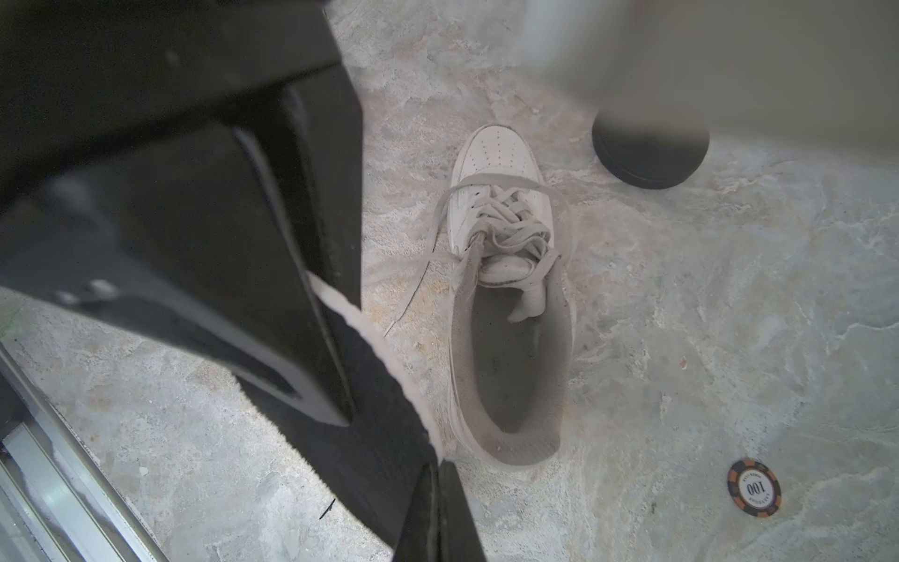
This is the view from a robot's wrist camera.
With the gripper opened to 30 mm, will the poker chip fit between the fingers?
Answer: no
